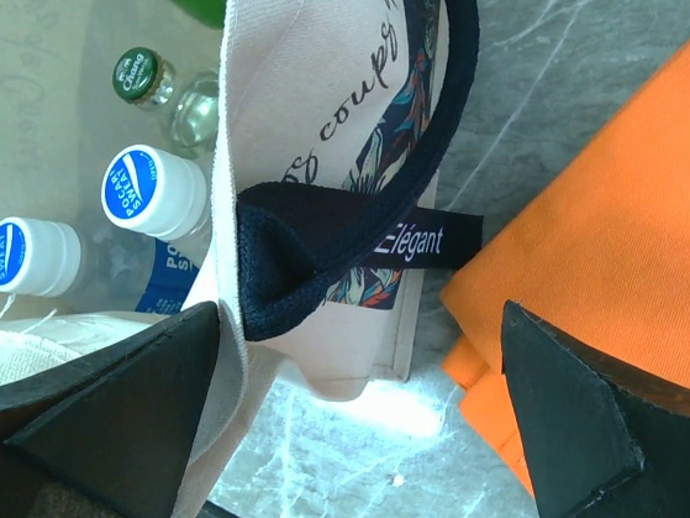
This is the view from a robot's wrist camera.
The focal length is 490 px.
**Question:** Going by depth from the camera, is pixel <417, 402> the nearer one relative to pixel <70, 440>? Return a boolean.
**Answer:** False

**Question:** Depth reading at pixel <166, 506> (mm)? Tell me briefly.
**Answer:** Roughly 116 millimetres from the viewpoint.

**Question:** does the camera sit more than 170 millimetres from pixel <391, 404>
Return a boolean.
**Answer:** True

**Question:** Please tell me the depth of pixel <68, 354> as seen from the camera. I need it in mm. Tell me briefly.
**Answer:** The camera is 163 millimetres from pixel <68, 354>.

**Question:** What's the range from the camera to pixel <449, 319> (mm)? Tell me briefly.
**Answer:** I'd say 321 millimetres.

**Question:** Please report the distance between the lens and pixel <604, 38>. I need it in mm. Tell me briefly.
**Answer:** Maybe 304 millimetres.

